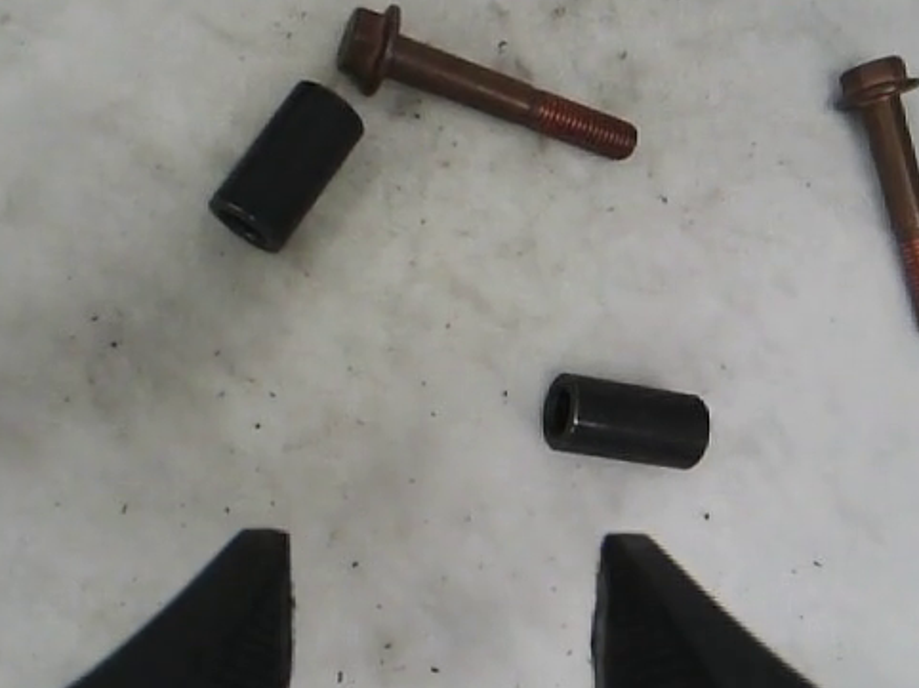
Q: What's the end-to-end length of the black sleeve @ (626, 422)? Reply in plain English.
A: In real life, the black sleeve @ (626, 422) is about 3.7 centimeters long.
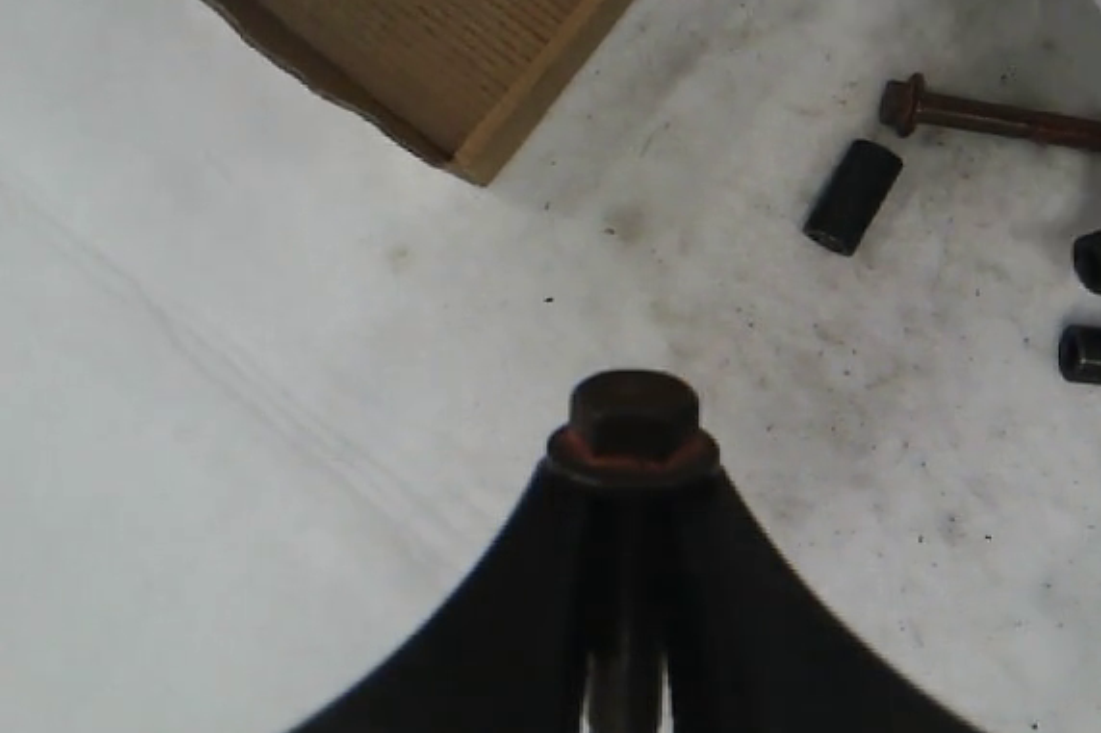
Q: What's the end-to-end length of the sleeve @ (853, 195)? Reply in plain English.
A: In real life, the sleeve @ (853, 195) is about 3.6 centimeters long.
